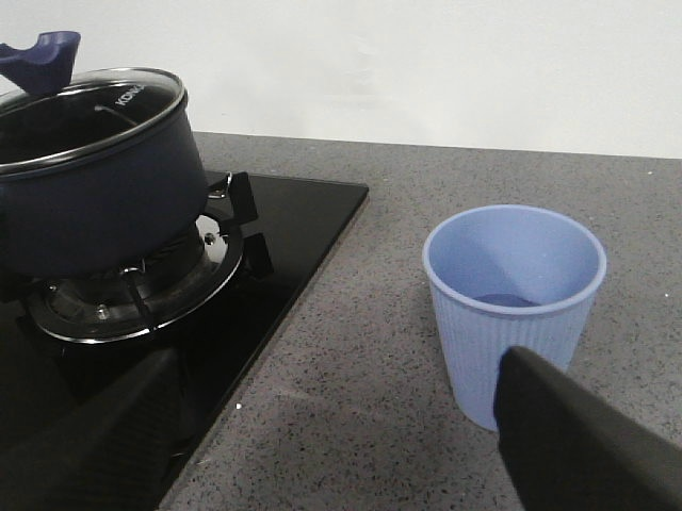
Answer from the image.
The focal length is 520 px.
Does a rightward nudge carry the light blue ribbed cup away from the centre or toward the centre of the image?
away from the centre
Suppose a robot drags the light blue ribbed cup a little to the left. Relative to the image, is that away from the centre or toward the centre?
toward the centre
